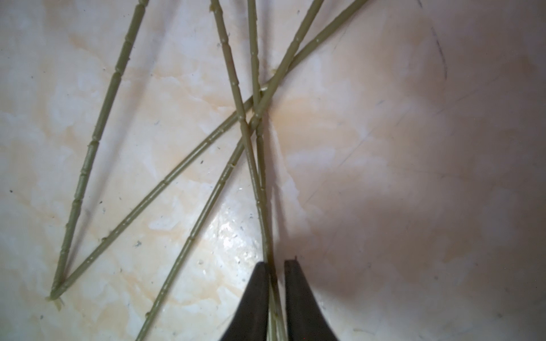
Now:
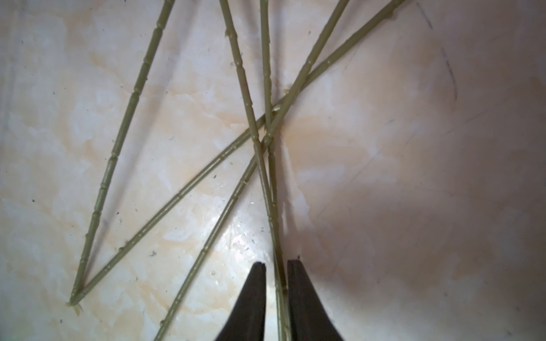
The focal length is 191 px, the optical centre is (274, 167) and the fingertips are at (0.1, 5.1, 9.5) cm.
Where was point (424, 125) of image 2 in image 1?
[415, 105]
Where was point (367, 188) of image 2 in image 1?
[357, 171]
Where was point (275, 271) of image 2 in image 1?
[264, 258]
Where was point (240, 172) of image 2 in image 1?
[227, 155]
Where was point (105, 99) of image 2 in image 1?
[87, 83]
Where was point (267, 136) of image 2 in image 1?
[255, 117]
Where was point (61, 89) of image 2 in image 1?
[40, 73]
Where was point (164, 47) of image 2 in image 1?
[148, 28]
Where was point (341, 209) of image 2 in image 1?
[331, 193]
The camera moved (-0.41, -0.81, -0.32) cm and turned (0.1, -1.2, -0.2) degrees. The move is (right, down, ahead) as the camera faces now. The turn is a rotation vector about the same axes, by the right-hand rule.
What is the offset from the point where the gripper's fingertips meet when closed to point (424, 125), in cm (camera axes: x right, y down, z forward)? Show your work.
In image 1: (415, 105)
Lens distortion: small
Corrected for the turn = (415, 105) rotated by (-0.1, 1.2, 0.2) degrees = (421, 105)
Parallax in y = 105 - 125 = -20 px
Pixels from centre = 105 - 167 = -62 px
Depth = (focal length * move down - pixels from centre * move ahead) / parallax = (191 * (-0.81) - (-62) * (-0.32)) / (-20) = (-154.71 - 19.84) / (-20) = -174.55 / (-20) = 8.7 cm
Right of the camera = (x - centre x) * depth / focal length = (424 - 274) * 8.7 / 191 = 6.8 cm
Down from the camera = (y - centre y) * depth / focal length = (125 - 167) * 8.7 / 191 = -1.9 cm
From the fingertips = (right, down, depth) - fingertips = (6.8, -1.9, 8.7) - (0.1, 5.1, 9.5) = (6.7, -7.0, -0.8) cm
Between the fingers? no
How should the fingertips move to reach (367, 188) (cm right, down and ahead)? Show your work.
In image 1: (357, 171)
Lens distortion: small
Corrected for the turn = (357, 171) rotated by (-0.1, 1.2, 0.2) degrees = (362, 172)
Parallax in y = 172 - 188 = -16 px
Pixels from centre = 172 - 167 = 5 px
Depth = (focal length * move down - pixels from centre * move ahead) / parallax = (191 * (-0.81) - 5 * (-0.32)) / (-16) = (-154.71 - (-1.6)) / (-16) = -153.11 / (-16) = 9.6 cm
Right of the camera = (x - centre x) * depth / focal length = (367 - 274) * 9.6 / 191 = 4.7 cm
Down from the camera = (y - centre y) * depth / focal length = (188 - 167) * 9.6 / 191 = 1.1 cm
From the fingertips = (right, down, depth) - fingertips = (4.7, 1.1, 9.6) - (0.1, 5.1, 9.5) = (4.6, -4.0, 0.1) cm
Between the fingers? no
